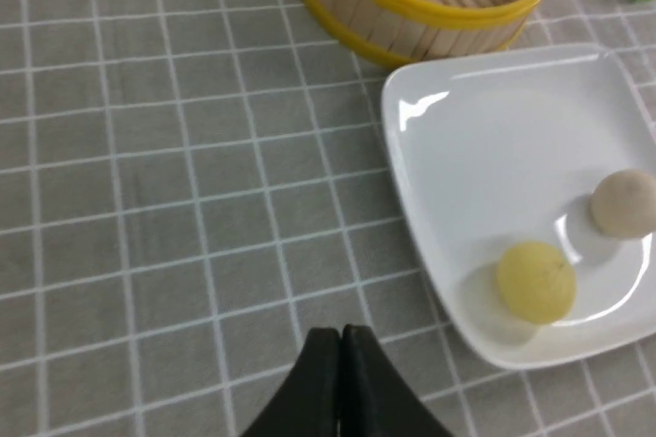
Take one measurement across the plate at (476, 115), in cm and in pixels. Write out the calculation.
Real size ≈ 24.4 cm
Opposite edges: (485, 54), (608, 350)
Size in the image = sqrt((608 - 485)^2 + (350 - 54)^2) = 321 px
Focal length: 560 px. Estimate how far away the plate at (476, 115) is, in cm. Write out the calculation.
Distance from the camera = focal length * real size / size in the image = 560 * 24.4 / 321 = 42.6 cm
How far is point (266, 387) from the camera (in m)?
0.34
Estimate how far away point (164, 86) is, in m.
0.41
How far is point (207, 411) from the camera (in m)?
0.33
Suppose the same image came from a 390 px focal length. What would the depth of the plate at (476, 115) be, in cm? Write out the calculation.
Distance from the camera = focal length * real size / size in the image = 390 * 24.4 / 321 = 29.6 cm
